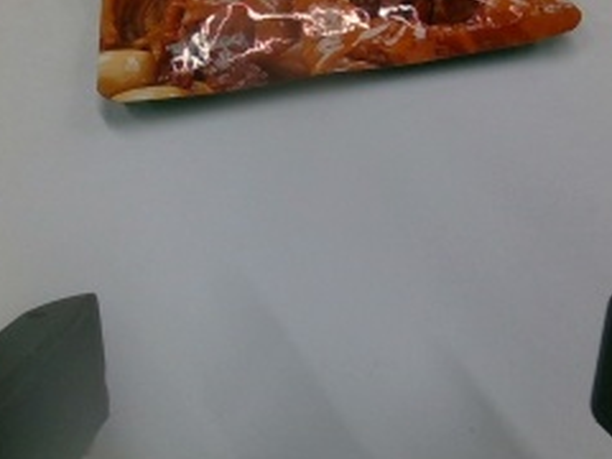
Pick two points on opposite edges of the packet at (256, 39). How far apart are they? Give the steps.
Actual span ≈ 14.7 cm
Edges: (100, 39), (541, 39)
Span in the image = 541 - 100 = 441 px
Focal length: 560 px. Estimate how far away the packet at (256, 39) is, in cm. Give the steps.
Depth = focal length * actual span / span in the image = 560 * 14.7 / 441 = 18.7 cm
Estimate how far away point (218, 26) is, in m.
0.182
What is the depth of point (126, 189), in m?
0.167
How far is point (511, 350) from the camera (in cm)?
13.5
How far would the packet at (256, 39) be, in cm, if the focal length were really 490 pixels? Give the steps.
Depth = focal length * actual span / span in the image = 490 * 14.7 / 441 = 16.3 cm
